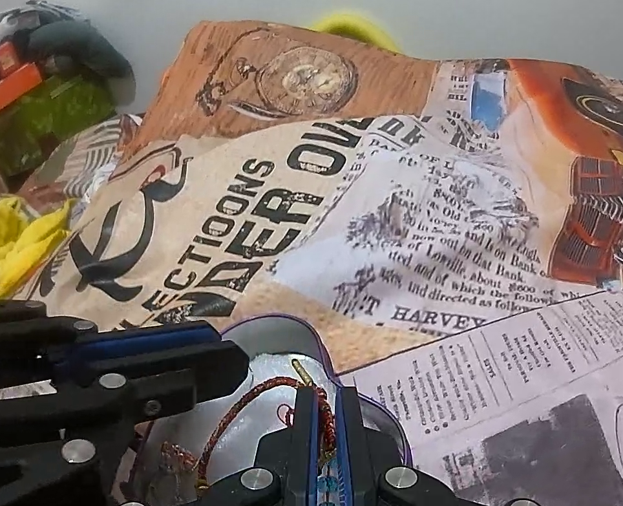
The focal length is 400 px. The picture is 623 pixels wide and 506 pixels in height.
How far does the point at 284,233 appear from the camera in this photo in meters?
0.238

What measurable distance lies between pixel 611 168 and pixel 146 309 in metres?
0.442

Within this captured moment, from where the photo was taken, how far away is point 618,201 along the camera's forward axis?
0.259m

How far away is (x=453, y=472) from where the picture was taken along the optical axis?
130 millimetres

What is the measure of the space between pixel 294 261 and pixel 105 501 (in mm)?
156

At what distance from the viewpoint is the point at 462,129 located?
401mm

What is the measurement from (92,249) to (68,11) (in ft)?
5.267

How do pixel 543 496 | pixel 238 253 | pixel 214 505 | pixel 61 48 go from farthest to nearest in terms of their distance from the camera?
pixel 61 48
pixel 238 253
pixel 543 496
pixel 214 505

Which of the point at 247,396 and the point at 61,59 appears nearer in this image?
the point at 247,396

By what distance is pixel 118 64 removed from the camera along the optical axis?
1.367 meters

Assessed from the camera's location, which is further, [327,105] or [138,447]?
[327,105]

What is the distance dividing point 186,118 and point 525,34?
1.092 meters

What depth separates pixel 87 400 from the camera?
0.076 m

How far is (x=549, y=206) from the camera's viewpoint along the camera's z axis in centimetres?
24.2

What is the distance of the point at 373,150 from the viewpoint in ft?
0.891

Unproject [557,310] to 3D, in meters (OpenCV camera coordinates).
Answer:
(0.128, 0.027, 0.179)

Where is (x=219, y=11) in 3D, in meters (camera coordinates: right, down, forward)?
(-0.322, -0.861, 1.203)
